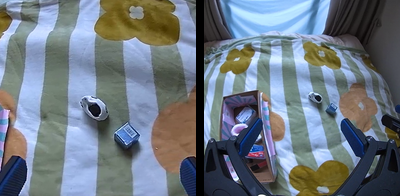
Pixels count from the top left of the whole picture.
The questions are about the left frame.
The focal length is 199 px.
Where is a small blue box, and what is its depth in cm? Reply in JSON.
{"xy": [126, 136], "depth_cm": 34.7}
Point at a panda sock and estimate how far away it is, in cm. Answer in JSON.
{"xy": [94, 108], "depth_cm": 37.1}
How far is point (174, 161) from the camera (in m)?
0.329
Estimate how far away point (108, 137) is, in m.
0.375
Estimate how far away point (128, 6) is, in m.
0.484
